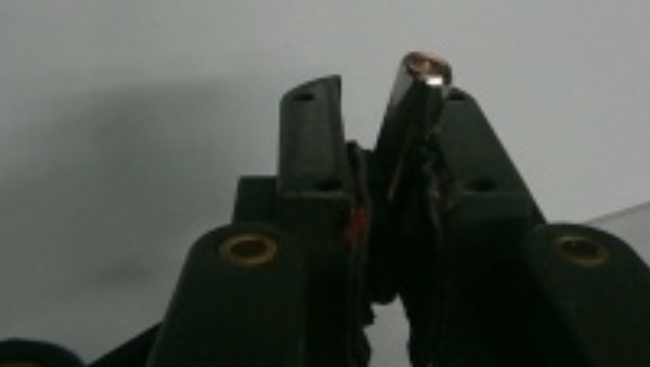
The thin metal pin at x=427, y=73 appears at a camera distance of 9 centimetres.
The photo places the point at x=261, y=345 at a depth of 6 centimetres.
The nearer to the camera, of the point at x=625, y=144 and the point at x=121, y=186, is the point at x=121, y=186.
Of the two, the point at x=281, y=43 and the point at x=95, y=167, the farther is the point at x=281, y=43.
